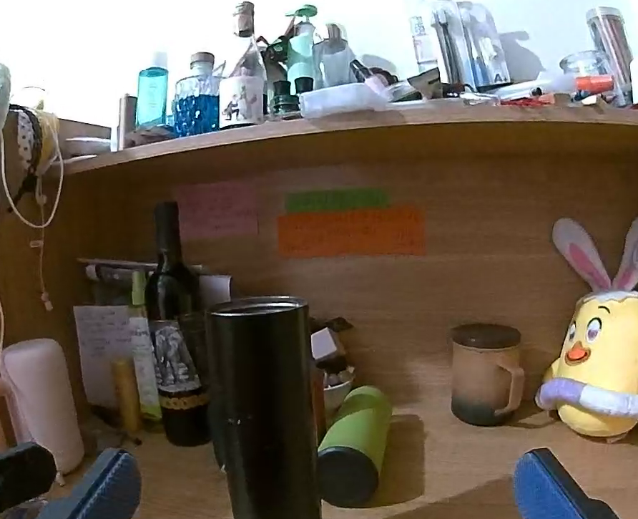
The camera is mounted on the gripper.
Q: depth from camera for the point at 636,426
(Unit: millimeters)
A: ~429 mm
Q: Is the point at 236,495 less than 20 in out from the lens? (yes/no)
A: yes
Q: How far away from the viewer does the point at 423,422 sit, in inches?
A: ~21.2 in
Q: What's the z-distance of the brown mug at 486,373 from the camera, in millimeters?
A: ~491 mm
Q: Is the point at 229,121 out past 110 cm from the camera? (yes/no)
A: no
